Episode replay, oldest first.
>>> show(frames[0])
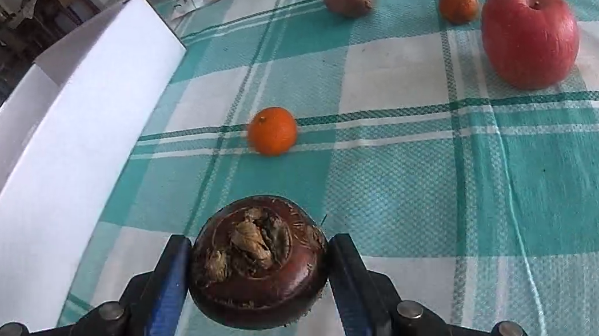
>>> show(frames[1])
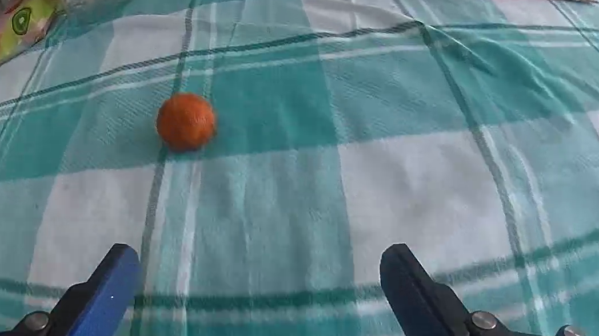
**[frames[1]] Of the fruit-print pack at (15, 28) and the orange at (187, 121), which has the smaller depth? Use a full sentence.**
Looking at the fruit-print pack at (15, 28) and the orange at (187, 121), the camera sits closer to the orange.

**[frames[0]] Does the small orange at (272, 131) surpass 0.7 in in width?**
yes

